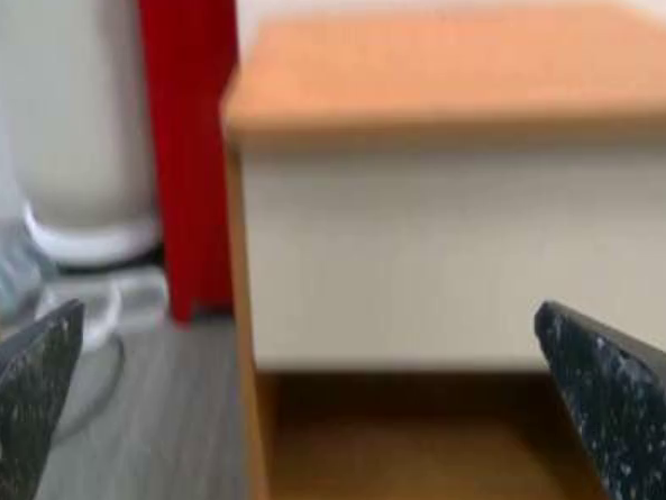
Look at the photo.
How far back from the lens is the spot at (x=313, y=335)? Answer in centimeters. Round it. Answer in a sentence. The spot at (x=313, y=335) is at a depth of 45 cm.
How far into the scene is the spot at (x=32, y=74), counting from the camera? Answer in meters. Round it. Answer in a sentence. In this image, the depth of the spot at (x=32, y=74) is roughly 0.92 m.
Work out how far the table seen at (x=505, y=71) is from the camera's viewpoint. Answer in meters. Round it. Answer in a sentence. In this image, the depth of the table seen at (x=505, y=71) is roughly 0.46 m.
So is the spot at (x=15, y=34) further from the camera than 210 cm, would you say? No.
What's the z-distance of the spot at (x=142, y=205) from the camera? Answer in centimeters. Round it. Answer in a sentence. Looking through the camera, the spot at (x=142, y=205) is about 108 cm away.
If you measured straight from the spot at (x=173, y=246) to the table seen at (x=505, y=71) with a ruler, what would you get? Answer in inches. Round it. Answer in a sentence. The table seen at (x=505, y=71) lies at a distance from the spot at (x=173, y=246) of about 26 in.
